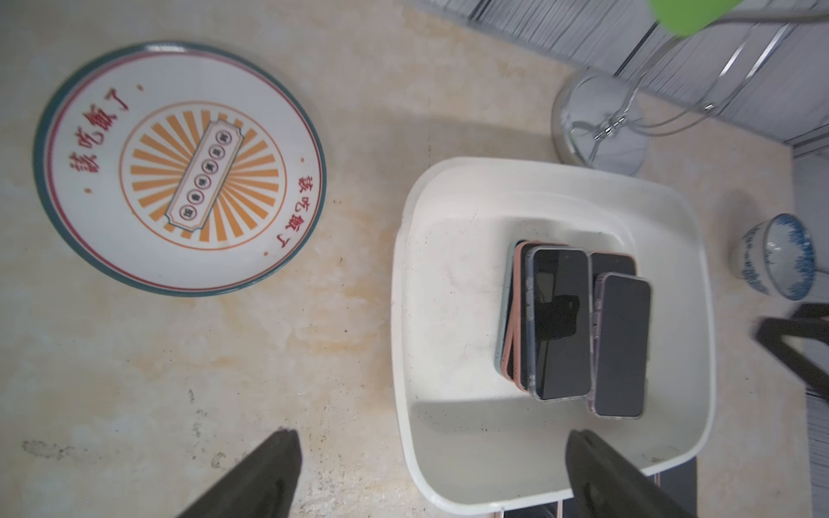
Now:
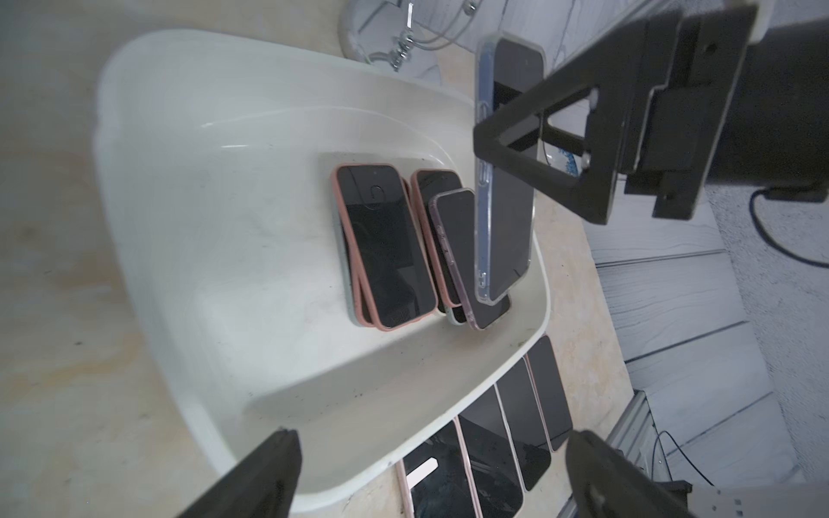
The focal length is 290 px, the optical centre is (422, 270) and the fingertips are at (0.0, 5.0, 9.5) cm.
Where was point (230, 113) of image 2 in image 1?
[458, 197]
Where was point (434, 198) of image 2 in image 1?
[605, 274]
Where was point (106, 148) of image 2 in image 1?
[400, 241]
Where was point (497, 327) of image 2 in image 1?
[632, 426]
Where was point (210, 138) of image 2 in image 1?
[440, 212]
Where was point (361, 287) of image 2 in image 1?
[512, 346]
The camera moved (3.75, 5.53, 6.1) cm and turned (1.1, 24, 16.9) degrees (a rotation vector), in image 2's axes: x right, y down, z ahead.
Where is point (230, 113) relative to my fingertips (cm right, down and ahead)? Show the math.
Match in image 1: (458, 197)
Lens distortion: small
Without the rotation = (458, 197) rotated by (-1.1, -24, -16.9) degrees = (312, 210)
Shift in y = 210 - 113 = 97 px
Pixels from centre = 210 - 270 = -60 px
Depth = (focal length * move down - pixels from centre * move ahead) / shift = (290 * 5.53 - (-60) * 6.1) / 97 = (1603.7 - (-366)) / 97 = 1969.7 / 97 = 20.3 cm
Right of the camera ≈ -13.5 cm
Down from the camera ≈ -10.3 cm
From the fingertips = (right, down, depth) - fingertips = (-13.5, -10.3, 20.3) - (0.0, 5.0, 9.5) = (-13.5, -15.3, 10.8) cm
Between the fingers? no
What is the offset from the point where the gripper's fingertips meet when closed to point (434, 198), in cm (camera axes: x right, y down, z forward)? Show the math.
Match in image 1: (605, 274)
Lens distortion: small, but non-square pixels can throw off triangulation
Depth by eye ≈ 30.9 cm
Right of the camera ≈ 1.3 cm
Down from the camera ≈ -7.2 cm
From the fingertips = (right, down, depth) - fingertips = (1.3, -7.2, 30.9) - (0.0, 5.0, 9.5) = (1.3, -12.2, 21.4) cm
Between the fingers? no
